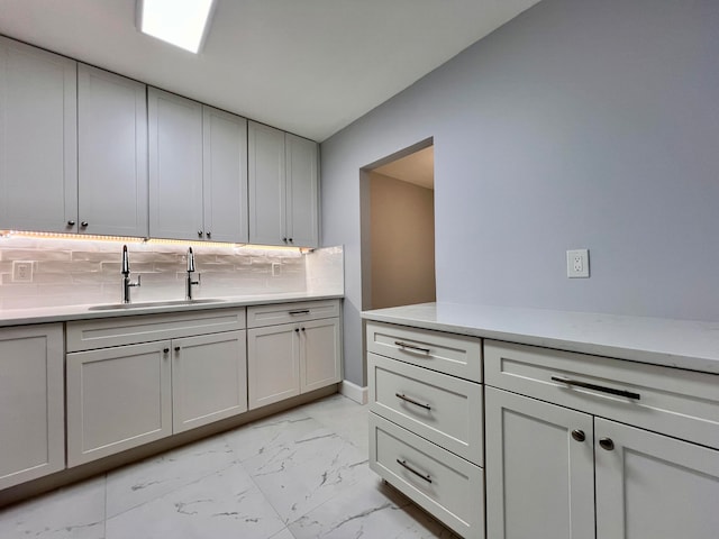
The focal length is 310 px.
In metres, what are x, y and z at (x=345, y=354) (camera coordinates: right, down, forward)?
(-0.12, 0.75, 2.70)

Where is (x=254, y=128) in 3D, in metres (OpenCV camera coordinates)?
(-0.87, -1.17, 2.54)

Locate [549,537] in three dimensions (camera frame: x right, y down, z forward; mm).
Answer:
(565, 795, 907)

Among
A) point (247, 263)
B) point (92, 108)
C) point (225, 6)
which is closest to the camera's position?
point (225, 6)

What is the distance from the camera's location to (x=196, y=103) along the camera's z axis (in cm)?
224

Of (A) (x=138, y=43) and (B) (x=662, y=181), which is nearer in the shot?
(B) (x=662, y=181)

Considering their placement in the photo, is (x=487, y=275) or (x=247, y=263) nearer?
(x=487, y=275)

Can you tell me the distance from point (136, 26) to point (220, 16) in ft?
1.47

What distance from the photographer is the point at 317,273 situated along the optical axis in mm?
3010

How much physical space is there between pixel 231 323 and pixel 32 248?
125cm

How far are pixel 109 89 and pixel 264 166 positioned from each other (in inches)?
41.3

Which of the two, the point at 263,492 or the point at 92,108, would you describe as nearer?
the point at 263,492

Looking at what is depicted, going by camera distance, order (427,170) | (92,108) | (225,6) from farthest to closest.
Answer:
(427,170), (92,108), (225,6)

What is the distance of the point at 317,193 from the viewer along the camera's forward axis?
2.94m

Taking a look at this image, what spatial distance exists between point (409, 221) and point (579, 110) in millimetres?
2543

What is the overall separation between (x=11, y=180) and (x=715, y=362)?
2.85 metres

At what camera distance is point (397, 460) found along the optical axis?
138 cm

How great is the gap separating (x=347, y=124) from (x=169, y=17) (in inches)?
54.6

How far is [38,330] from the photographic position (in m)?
1.45

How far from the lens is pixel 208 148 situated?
230cm

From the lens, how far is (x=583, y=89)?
133 cm

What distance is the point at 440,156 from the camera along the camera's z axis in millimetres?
1911

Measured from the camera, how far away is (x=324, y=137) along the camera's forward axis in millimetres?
2867
